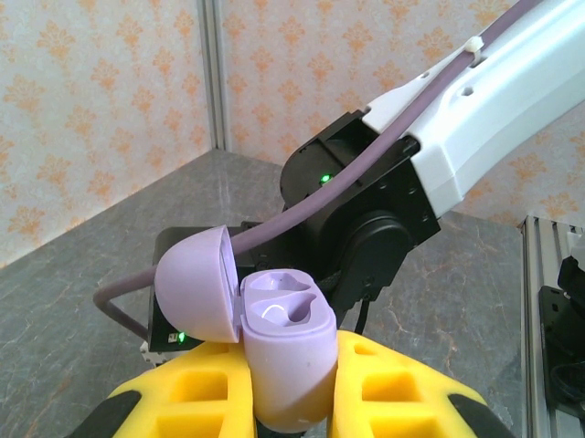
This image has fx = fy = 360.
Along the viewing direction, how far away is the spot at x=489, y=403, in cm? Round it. Looks like 38 cm.
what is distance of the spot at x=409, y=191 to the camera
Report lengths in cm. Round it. The spot at x=409, y=191 sits about 17 cm away.
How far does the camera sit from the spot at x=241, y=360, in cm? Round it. I'd estimate 7 cm.
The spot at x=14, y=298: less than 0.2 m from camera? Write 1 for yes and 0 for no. 0
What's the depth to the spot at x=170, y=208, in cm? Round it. It's about 69 cm away.
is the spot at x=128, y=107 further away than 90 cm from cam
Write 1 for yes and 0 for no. 0
